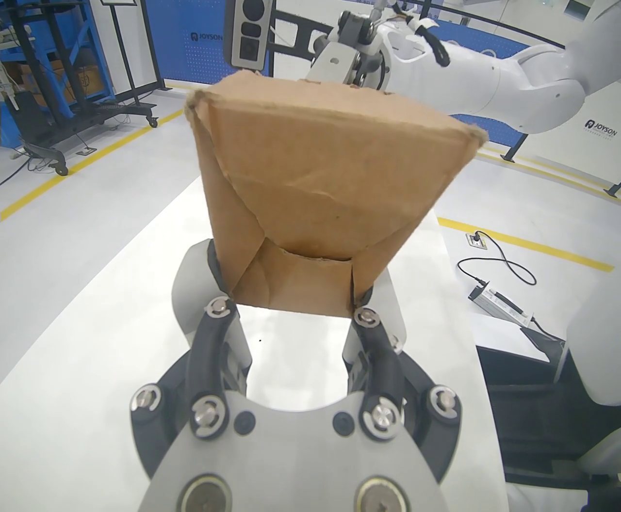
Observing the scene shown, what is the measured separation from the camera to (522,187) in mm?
2076

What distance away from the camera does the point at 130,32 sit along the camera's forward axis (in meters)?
2.260

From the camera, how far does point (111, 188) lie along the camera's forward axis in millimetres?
1437

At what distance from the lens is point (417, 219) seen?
2.88 inches

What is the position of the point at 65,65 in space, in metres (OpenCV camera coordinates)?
(-1.788, -1.505, 1.565)

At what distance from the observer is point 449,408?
67mm

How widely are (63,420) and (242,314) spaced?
0.223 metres

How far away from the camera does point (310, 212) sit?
0.073 meters

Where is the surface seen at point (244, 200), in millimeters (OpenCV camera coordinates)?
(-16, -18, 72)

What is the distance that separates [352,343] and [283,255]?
43 mm

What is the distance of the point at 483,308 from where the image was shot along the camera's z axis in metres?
1.121

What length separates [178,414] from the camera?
69mm

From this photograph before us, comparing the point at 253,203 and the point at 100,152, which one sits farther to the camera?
the point at 100,152

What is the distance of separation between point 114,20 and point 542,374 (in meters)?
3.703

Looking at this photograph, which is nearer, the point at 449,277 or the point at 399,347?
the point at 399,347

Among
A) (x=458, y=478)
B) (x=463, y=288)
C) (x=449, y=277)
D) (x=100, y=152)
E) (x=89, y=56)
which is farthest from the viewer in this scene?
(x=89, y=56)

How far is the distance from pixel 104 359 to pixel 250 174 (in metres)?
0.331

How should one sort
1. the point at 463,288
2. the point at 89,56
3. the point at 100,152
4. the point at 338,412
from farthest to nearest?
the point at 89,56, the point at 100,152, the point at 463,288, the point at 338,412

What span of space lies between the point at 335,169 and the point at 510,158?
357.7cm

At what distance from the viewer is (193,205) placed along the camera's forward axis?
0.477 metres

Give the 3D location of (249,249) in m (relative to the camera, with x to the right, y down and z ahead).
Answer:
(-0.018, -0.004, 0.089)

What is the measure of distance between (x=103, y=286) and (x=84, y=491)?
246mm

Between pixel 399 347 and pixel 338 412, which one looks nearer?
pixel 338 412
